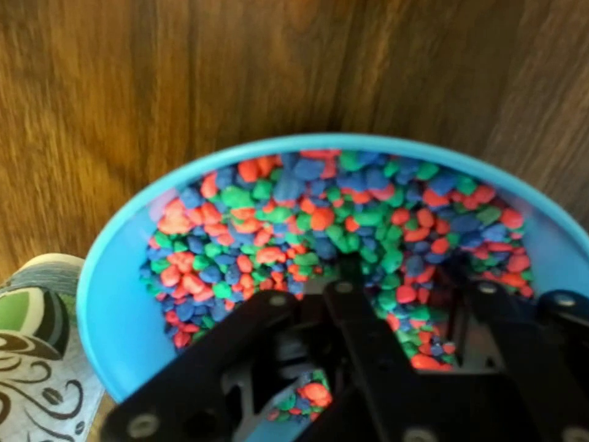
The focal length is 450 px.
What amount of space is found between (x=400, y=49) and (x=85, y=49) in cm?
11.2

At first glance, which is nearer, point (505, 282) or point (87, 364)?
point (505, 282)

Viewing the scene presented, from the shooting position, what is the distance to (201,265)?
6.56 inches

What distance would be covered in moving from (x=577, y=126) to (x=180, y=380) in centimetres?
15.9

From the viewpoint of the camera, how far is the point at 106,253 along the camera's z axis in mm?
137

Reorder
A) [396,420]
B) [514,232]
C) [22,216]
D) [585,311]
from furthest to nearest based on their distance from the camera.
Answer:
[22,216]
[514,232]
[585,311]
[396,420]

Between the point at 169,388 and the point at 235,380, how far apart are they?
1.5 cm

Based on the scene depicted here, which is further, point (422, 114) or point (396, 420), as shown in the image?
point (422, 114)

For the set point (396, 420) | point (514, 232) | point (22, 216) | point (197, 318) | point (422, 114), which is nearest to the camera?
point (396, 420)

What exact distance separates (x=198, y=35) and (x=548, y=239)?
0.436 feet

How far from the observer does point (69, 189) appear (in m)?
0.20

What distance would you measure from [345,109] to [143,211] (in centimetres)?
8.2

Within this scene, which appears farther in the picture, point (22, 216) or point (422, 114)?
point (22, 216)

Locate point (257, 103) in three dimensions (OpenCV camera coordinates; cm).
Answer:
(-1.4, -4.4, 17.0)

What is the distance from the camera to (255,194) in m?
0.14

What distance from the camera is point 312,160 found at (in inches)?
5.05

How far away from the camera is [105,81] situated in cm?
17.2

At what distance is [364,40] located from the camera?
0.15 m

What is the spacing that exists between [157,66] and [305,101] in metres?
0.06

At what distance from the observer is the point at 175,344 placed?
7.70 inches

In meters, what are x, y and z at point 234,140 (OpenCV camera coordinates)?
(-0.024, -0.032, 0.180)

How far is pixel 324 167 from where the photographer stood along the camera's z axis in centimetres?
12.9

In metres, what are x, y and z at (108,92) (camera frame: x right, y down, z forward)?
(-0.071, -0.049, 0.174)
